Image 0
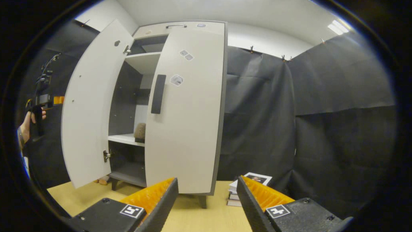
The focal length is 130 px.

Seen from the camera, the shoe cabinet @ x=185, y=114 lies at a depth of 44.1 cm.
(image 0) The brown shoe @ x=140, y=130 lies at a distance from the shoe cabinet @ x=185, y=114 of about 18.5 cm.
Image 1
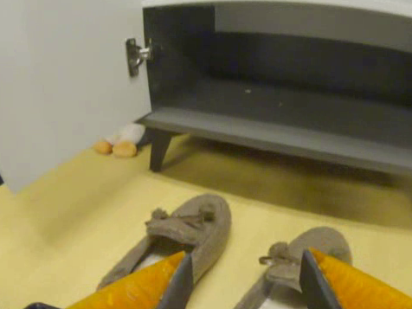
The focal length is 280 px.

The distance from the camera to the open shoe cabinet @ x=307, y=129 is 34.1 cm.
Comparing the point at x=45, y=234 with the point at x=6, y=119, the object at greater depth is the point at x=45, y=234.
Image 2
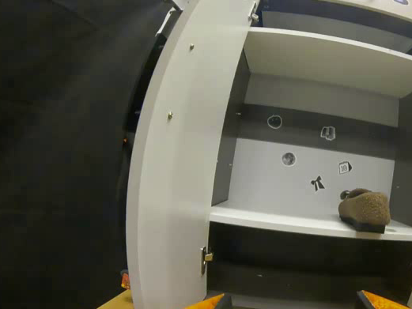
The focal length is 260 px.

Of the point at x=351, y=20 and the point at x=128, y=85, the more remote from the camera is the point at x=128, y=85.
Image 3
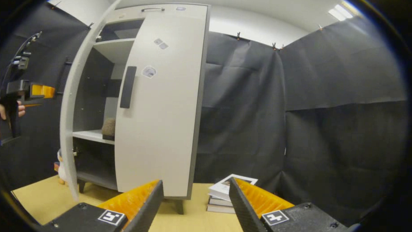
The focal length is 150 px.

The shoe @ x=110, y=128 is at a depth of 39.2 cm.
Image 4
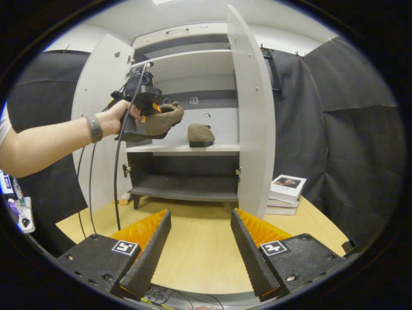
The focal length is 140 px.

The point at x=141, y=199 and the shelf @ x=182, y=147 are 42.9 cm apart.
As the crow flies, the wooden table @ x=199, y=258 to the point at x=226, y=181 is 39.9 cm.
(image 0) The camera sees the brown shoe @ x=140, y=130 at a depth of 42.6 cm.
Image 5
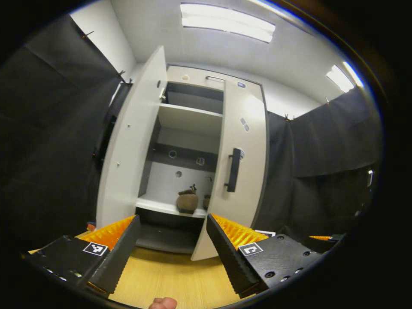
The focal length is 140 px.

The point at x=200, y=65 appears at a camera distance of 192.2 cm.
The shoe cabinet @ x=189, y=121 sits 65.3 cm from the camera.
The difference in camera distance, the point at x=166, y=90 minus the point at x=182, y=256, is 15.2 cm.
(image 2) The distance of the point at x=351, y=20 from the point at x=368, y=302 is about 77.4 cm.
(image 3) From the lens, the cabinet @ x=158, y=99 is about 42.5 cm away.
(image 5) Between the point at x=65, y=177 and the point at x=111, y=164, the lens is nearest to the point at x=111, y=164.
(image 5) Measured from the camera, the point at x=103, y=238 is 6.7 cm away.
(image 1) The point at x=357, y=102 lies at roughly 43.2 cm from the camera.
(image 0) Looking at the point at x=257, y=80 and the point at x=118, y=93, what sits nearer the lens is the point at x=118, y=93.
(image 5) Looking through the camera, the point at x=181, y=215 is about 44.8 cm away.
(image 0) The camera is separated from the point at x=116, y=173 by 43.2 cm.
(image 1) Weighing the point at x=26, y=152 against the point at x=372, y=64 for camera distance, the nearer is the point at x=26, y=152.
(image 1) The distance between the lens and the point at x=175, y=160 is 51.2 cm.
